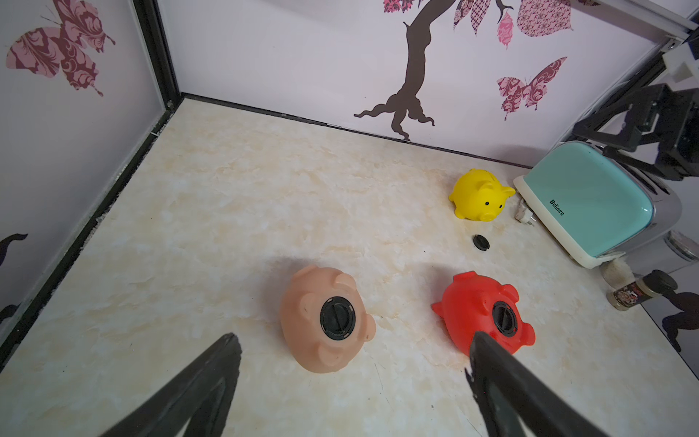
What's the depth to the spice jar?
A: 529 mm
B: 989 mm
A: 529 mm
closest to cam between the red piggy bank at (x=473, y=307) and the peach-pink piggy bank at (x=324, y=321)?
A: the peach-pink piggy bank
B: the red piggy bank
A: the peach-pink piggy bank
Before I do anything, I need to know how wide the peach-pink piggy bank at (x=324, y=321) is.
A: 141 mm
B: 97 mm
B: 97 mm
